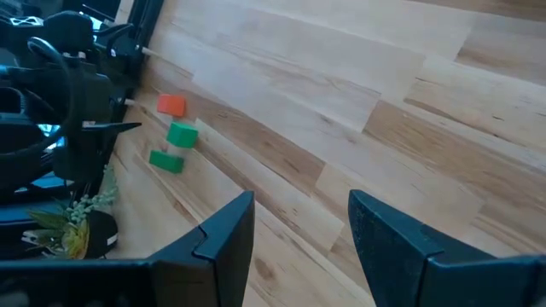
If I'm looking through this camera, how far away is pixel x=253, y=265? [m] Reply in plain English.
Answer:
About 0.345 m.
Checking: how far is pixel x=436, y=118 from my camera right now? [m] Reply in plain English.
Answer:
Maybe 0.247 m.
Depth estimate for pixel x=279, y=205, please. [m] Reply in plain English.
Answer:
Its depth is about 0.332 m.
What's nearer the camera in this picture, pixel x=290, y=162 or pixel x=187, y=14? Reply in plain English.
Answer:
Pretty sure it's pixel x=290, y=162.
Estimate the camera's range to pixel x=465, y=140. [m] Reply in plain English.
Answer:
That's 0.233 m.
